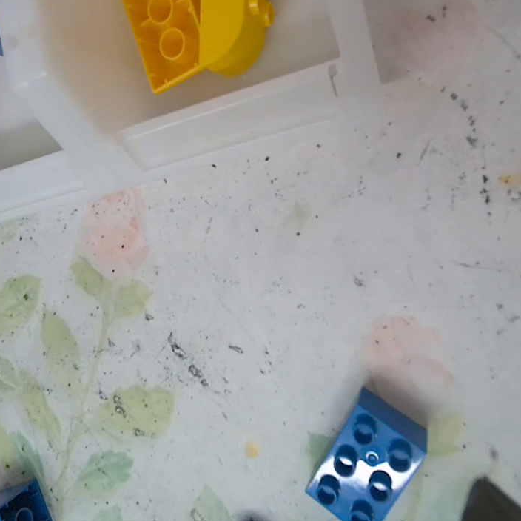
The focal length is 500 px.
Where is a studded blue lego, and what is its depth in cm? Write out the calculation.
Location: (370, 465)
Edge pixels: (333, 514), (400, 412)
Size in the image = √((400 - 333)² + (514 - 412)²) = 122 px
Real size ≈ 5.1 cm
Distance = focal length × real size / size in the image = 500 × 5.1 / 122 = 20.9 cm
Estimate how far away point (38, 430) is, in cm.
30.7
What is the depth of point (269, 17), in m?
0.219
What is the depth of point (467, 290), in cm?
20.7
